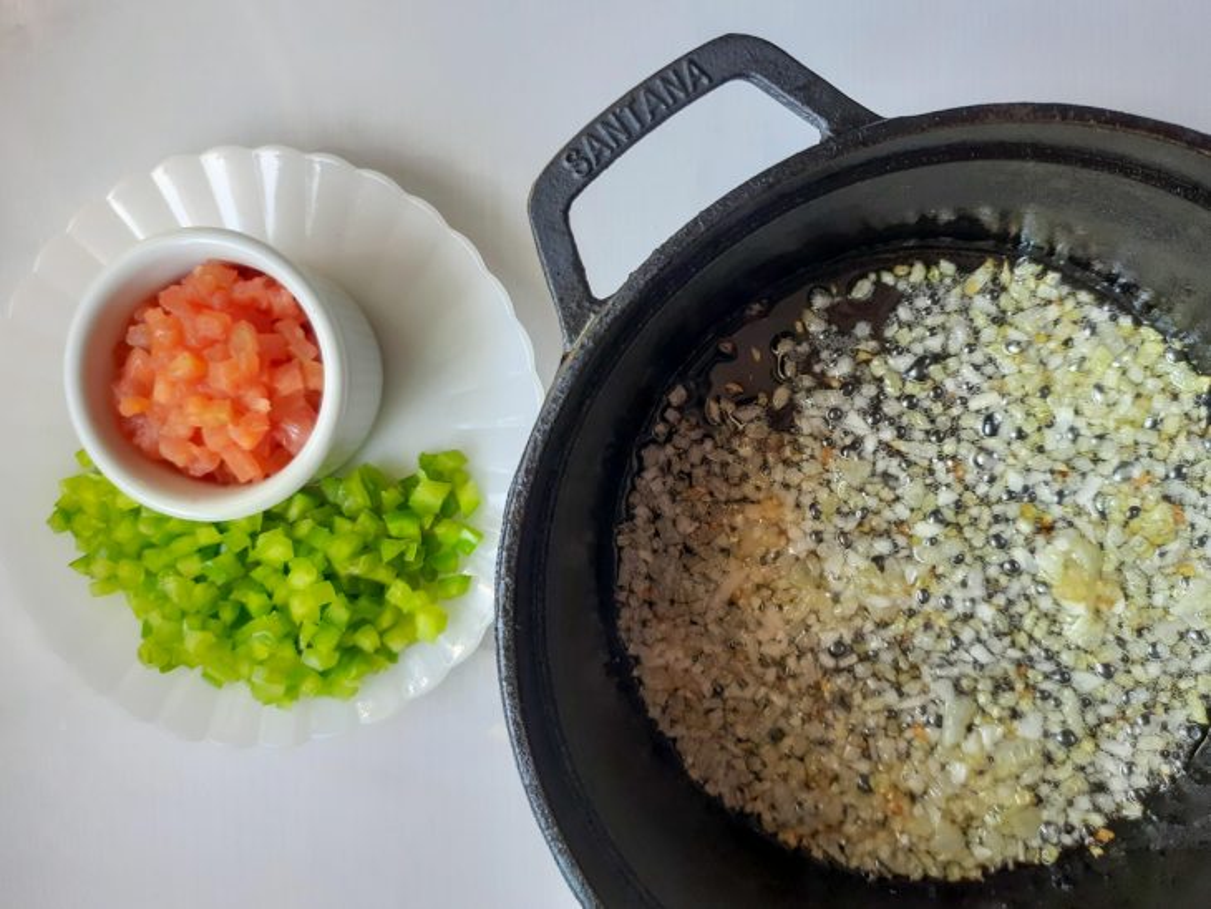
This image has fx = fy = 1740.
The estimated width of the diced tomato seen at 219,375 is 65 millimeters.
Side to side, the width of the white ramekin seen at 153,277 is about 90 millimeters.
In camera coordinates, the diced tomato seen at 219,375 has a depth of 526 millimeters.
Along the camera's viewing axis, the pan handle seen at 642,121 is 501 millimeters out.
